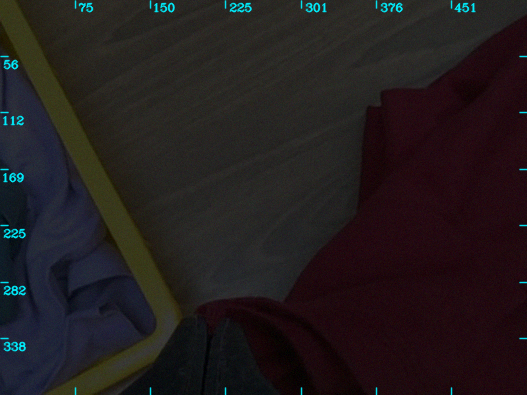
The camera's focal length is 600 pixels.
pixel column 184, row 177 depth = 37.6 cm.
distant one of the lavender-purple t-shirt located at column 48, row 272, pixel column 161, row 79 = Pixel column 161, row 79.
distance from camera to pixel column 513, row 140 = 34.8 cm.
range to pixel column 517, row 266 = 33.1 cm.
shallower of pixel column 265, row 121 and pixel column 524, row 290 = Pixel column 524, row 290.
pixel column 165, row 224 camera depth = 37.0 cm.
